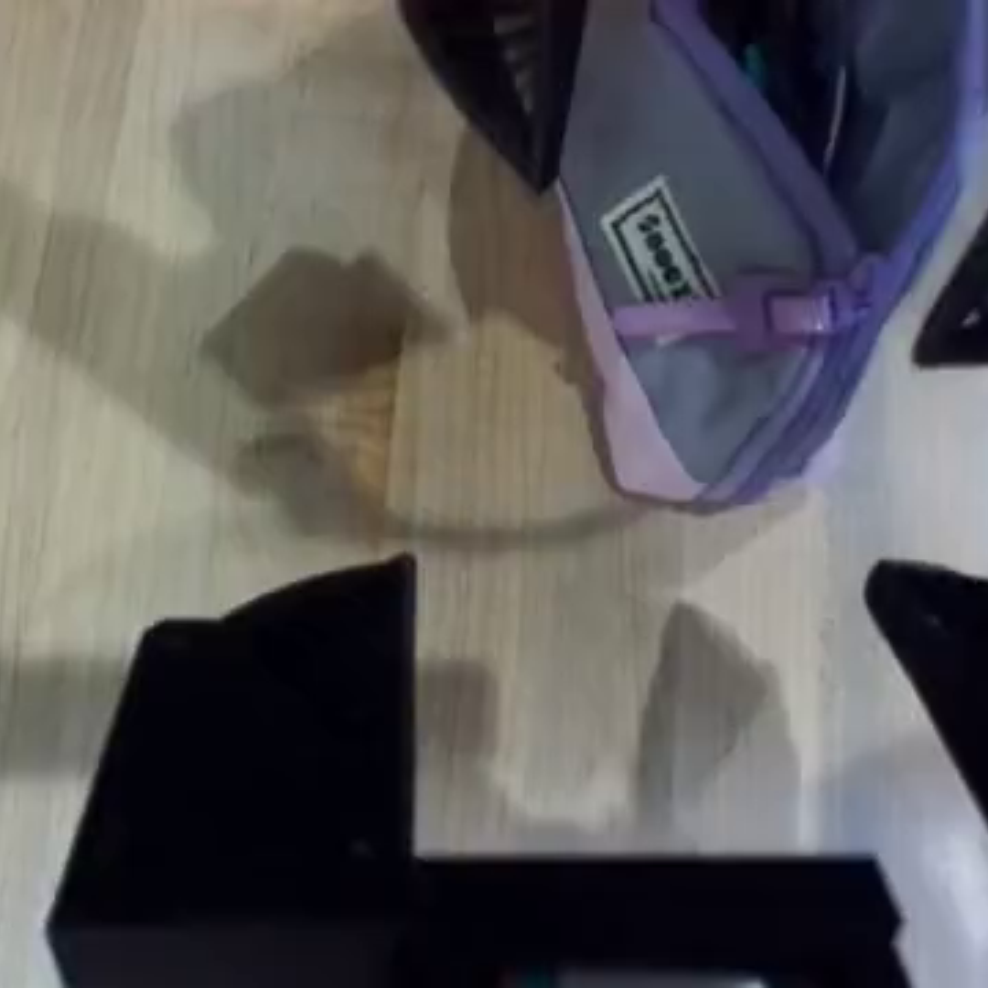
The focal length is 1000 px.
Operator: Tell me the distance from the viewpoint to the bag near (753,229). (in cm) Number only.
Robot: 23.9
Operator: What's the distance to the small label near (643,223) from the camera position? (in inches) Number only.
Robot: 10.4
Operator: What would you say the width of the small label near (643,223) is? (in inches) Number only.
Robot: 0.8
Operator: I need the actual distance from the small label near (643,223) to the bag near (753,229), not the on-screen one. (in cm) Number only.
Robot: 3.3
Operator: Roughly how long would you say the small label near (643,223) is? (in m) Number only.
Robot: 0.031
